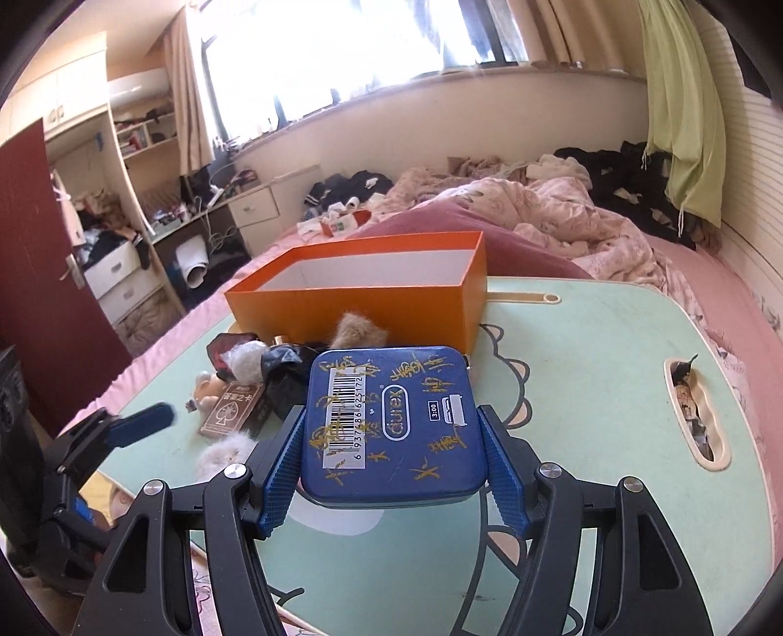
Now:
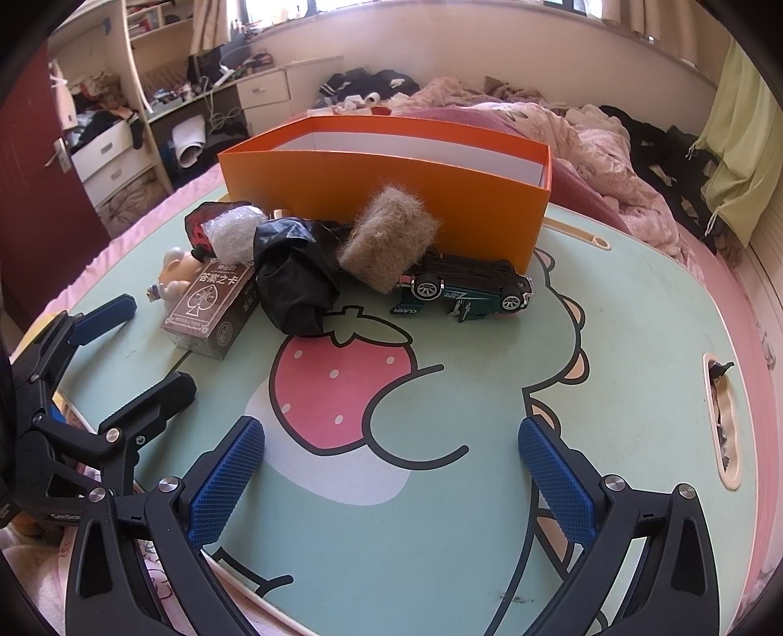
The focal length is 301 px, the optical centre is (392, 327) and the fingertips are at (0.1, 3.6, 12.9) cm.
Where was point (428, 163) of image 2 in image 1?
[372, 288]
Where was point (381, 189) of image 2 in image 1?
[342, 316]
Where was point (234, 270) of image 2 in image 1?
[249, 390]
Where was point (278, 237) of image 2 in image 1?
[277, 362]
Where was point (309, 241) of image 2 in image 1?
[298, 362]
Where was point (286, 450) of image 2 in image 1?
[296, 504]
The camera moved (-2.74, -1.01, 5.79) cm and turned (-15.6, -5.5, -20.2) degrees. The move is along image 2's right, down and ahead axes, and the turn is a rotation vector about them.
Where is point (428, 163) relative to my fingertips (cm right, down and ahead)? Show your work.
In image 1: (372, 288)
Lens distortion: too large to triangulate
Estimated depth ~ 13.0 cm
Right of the camera ~ 1.8 cm
Down from the camera ~ -8.0 cm
From the fingertips = (right, down, depth) - fingertips = (1.8, -8.0, 13.0) - (0.1, 3.6, 12.9) = (1.7, -11.6, 0.1) cm
If I closed now, would that point be between the fingertips? no
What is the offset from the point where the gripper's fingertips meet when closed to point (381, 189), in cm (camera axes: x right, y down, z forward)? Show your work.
In image 1: (342, 316)
Lens distortion: too large to triangulate
Estimated depth ~ 15.0 cm
Right of the camera ~ -0.6 cm
Down from the camera ~ -7.5 cm
From the fingertips = (right, down, depth) - fingertips = (-0.6, -7.5, 15.0) - (0.1, 3.6, 12.9) = (-0.7, -11.1, 2.1) cm
If I closed now, would that point be between the fingertips? no
